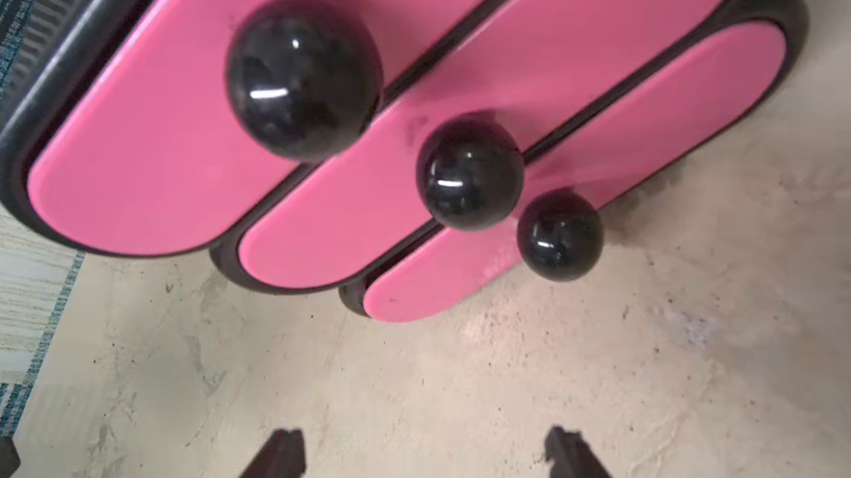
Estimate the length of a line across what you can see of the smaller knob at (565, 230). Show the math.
Actual span ≈ 2.9 cm
Opposite edges: (530, 266), (591, 205)
Span in pixels = √((591 − 530)² + (266 − 205)²) = 86 px
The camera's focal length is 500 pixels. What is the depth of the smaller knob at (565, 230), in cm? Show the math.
Depth = focal length × actual span / span in pixels = 500 × 2.9 / 86 = 16.9 cm
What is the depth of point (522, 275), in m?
0.23
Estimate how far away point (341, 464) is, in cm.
26.1
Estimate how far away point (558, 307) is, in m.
0.21
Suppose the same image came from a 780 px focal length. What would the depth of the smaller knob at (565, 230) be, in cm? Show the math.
Depth = focal length × actual span / span in pixels = 780 × 2.9 / 86 = 26.3 cm
